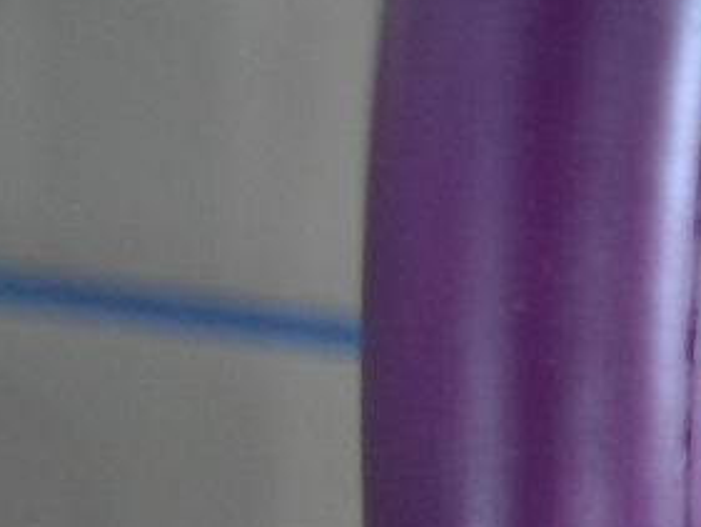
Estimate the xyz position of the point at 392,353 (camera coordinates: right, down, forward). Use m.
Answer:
(0.004, 0.008, 0.107)

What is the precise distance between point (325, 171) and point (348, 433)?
7.0 cm

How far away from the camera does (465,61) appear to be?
10.5cm

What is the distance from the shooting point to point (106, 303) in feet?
0.993

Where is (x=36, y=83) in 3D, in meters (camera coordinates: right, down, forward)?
(-0.082, -0.046, 0.318)

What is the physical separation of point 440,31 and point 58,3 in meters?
0.238

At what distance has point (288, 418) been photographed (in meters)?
0.294

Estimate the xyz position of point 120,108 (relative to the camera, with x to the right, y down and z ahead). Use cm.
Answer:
(-6.0, -4.0, 31.7)

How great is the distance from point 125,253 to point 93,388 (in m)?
0.036

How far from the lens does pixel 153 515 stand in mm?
288

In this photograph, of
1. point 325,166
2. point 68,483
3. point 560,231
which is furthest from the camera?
point 325,166

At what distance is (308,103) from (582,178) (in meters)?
0.221

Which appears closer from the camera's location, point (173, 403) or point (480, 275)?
point (480, 275)

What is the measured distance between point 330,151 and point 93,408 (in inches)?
3.56

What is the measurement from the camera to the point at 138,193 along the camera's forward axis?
12.22 inches

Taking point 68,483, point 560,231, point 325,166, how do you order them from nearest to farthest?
1. point 560,231
2. point 68,483
3. point 325,166

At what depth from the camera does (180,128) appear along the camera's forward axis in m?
0.315

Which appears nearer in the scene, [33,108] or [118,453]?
[118,453]

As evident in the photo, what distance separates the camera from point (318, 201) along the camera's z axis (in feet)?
1.018

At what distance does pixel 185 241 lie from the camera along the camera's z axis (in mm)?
307

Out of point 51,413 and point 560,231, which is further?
point 51,413

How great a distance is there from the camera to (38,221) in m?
0.308

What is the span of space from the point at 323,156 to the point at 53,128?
0.229 ft
